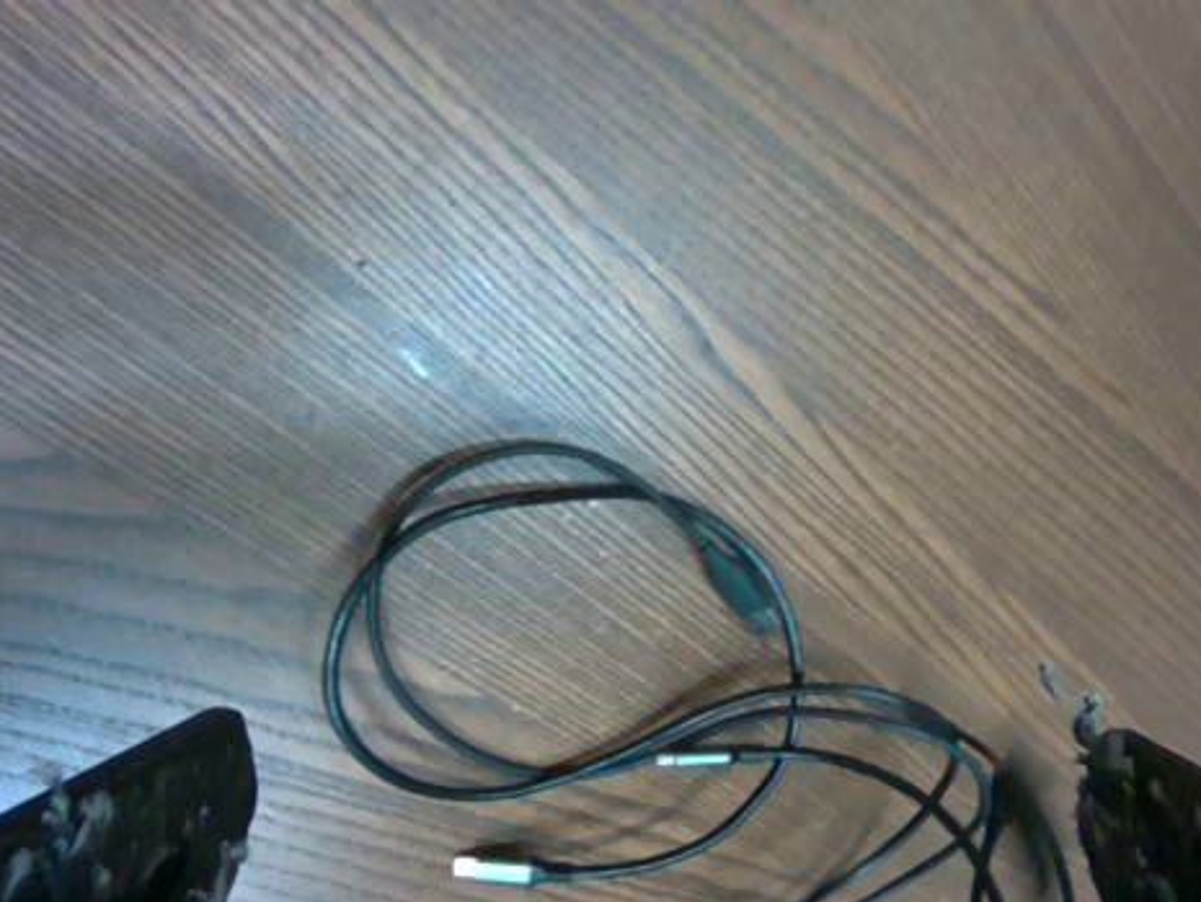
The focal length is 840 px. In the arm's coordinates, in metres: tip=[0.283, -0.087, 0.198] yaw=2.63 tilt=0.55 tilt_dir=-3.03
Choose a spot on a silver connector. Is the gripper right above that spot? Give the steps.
Silver connector: at (484, 869)
Going straight down, the gripper lands at: (401, 485)
Error right in the image ≈ 0.024 m
Error up in the image ≈ -0.146 m
Image right, in the arm's axes = (cos(yaw), sin(yaw)) = (cos(2.63), sin(2.63)) = (-0.872, 0.490)
Image up, in the arm's axes = (-sin(yaw), cos(yaw)) = (-0.490, -0.872)
Move = error right * image right + error up * image up = 0.024 * (-0.872, 0.490) + (-0.146) * (-0.490, -0.872) = (0.051, 0.139) m
New position = tip + move = (0.283, -0.087) + (0.051, 0.139) = (0.334, 0.052) m
Distance to move = sqrt(0.051^2 + 0.139^2) = 0.148 m
Lined up (within 0.02 m)? 0.148 >= 0.02, so no
